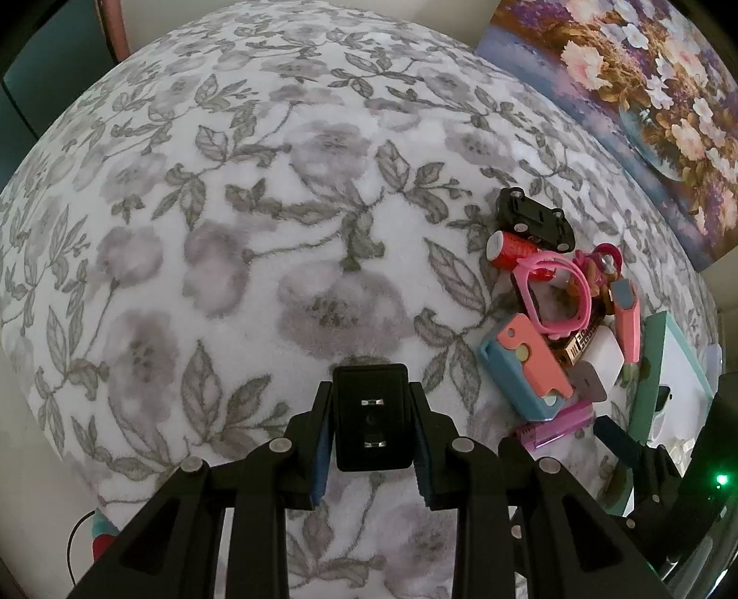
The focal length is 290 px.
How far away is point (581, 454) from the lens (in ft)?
0.529

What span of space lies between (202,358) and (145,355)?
1.63 inches

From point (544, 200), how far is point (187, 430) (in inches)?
12.79

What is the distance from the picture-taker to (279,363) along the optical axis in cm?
15.0

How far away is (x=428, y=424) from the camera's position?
3.46 inches

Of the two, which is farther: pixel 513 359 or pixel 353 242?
pixel 353 242

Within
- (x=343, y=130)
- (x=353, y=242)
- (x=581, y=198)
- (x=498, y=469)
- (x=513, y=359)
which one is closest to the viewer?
(x=498, y=469)

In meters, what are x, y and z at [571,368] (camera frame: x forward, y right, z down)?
(0.174, 0.149, 0.048)

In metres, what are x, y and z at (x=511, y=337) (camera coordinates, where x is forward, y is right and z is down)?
(0.156, 0.084, 0.021)

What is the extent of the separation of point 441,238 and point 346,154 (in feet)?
0.307

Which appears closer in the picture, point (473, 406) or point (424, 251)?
point (473, 406)

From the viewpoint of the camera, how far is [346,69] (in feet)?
0.788

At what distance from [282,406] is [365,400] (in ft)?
0.224

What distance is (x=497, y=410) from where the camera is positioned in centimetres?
16.2

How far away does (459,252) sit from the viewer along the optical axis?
0.621 feet

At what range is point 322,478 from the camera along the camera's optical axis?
75 millimetres

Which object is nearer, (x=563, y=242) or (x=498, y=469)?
(x=498, y=469)

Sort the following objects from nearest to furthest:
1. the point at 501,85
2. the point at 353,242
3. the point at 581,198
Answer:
the point at 353,242 < the point at 581,198 < the point at 501,85

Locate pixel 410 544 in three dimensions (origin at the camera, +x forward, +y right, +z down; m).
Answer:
(0.128, 0.025, 0.145)

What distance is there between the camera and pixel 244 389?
0.467 ft

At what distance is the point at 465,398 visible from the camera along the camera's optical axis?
16.1cm

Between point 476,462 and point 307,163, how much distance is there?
20.2 cm

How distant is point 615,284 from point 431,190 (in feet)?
0.530
